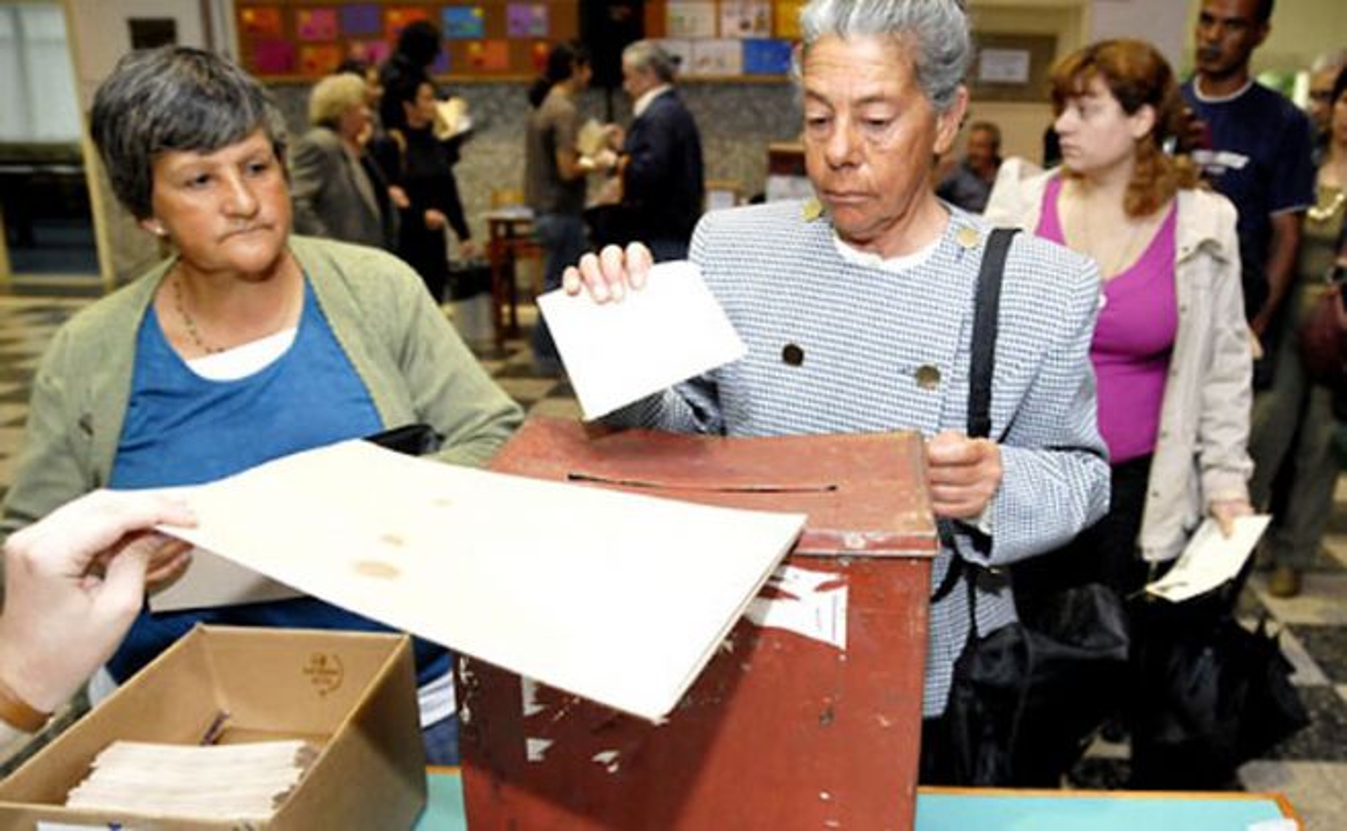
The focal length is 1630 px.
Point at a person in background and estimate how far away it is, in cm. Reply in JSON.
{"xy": [1145, 328], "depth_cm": 268.2}
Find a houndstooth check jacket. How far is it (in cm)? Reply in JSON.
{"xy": [885, 367], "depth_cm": 176.2}
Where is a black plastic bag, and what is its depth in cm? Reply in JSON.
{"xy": [1036, 692], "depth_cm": 195.8}
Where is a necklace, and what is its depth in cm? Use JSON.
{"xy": [191, 322], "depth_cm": 203.6}
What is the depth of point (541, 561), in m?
1.333
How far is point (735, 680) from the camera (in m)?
1.397
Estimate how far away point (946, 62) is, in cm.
171.5
